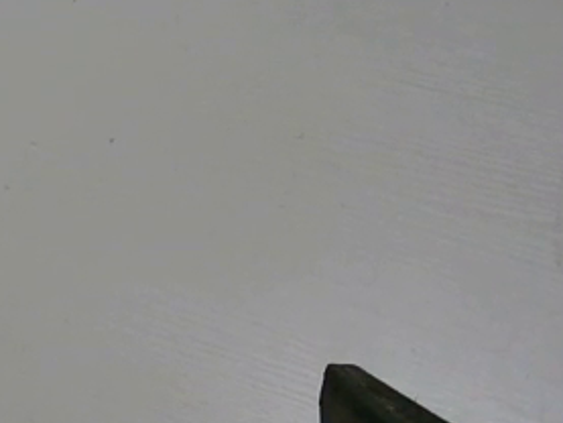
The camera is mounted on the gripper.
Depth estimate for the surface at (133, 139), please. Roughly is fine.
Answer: 45 cm.
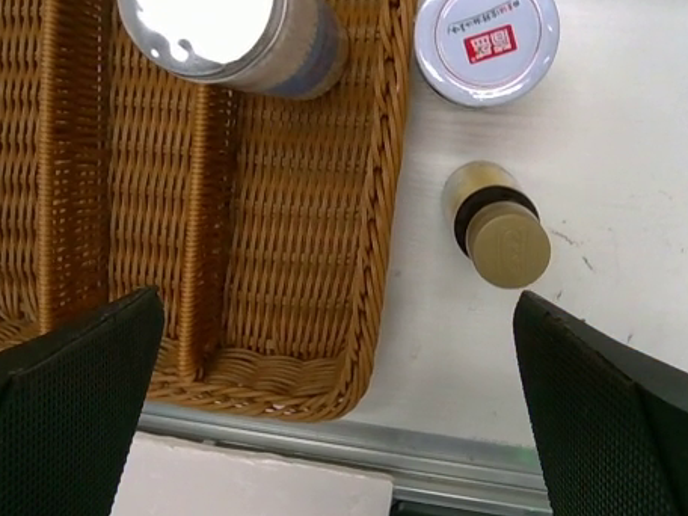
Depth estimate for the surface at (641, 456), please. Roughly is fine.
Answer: 8 cm.
